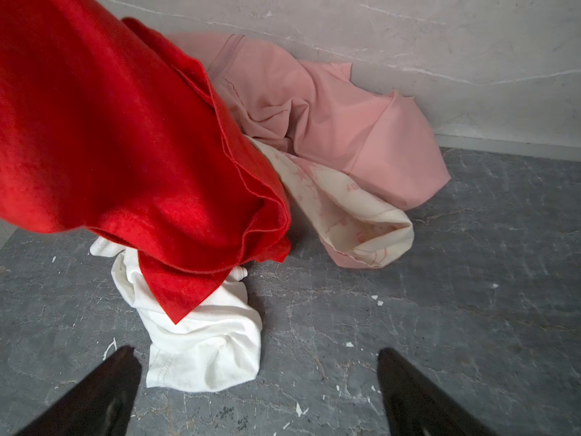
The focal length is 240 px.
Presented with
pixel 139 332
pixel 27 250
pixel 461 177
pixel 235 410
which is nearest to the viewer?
pixel 235 410

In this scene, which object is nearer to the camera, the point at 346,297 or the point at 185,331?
the point at 185,331

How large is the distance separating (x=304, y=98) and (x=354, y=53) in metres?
0.097

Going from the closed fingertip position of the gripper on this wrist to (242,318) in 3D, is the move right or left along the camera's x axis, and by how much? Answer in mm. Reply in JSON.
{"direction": "left", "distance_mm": 38}

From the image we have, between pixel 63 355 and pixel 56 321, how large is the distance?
0.053 meters

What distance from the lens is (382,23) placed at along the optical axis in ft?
0.941

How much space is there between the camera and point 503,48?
280 mm

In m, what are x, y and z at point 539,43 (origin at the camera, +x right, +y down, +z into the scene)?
(0.235, -0.157, 0.270)

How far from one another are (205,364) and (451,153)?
0.382 metres

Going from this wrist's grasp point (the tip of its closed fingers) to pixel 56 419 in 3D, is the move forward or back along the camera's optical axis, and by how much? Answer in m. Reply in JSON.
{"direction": "back", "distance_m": 0.040}

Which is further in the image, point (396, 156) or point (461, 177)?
point (461, 177)

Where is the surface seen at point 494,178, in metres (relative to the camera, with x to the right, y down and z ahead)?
(0.233, -0.043, 0.320)

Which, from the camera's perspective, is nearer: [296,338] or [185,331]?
[185,331]

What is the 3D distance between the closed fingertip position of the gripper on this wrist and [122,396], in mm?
46

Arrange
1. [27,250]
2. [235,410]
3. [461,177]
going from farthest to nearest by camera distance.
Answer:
[27,250], [461,177], [235,410]

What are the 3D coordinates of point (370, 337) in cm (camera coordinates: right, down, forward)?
(7.8, 11.3, 25.9)

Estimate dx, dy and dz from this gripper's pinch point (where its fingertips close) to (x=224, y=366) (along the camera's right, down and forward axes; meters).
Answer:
(-0.057, 0.098, 0.159)

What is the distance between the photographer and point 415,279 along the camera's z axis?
280 mm

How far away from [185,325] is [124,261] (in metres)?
0.110

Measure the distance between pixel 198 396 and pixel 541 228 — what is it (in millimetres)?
393

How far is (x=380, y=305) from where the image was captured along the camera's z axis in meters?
0.271

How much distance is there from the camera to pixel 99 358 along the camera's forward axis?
0.278 meters

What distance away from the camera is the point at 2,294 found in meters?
0.343

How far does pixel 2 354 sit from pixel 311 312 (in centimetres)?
44.6

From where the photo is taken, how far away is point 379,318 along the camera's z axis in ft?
0.873

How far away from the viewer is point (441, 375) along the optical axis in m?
0.240

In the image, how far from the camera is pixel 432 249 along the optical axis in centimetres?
29.2
